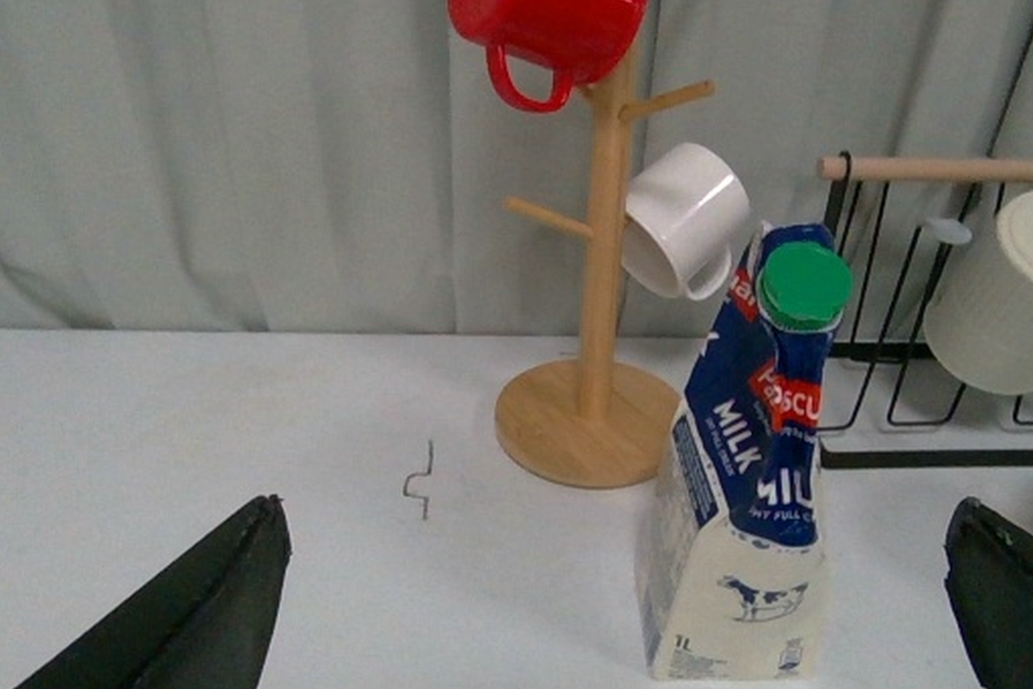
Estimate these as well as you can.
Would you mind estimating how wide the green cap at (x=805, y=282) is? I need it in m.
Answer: roughly 0.030m
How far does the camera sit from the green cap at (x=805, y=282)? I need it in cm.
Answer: roughly 28.3cm
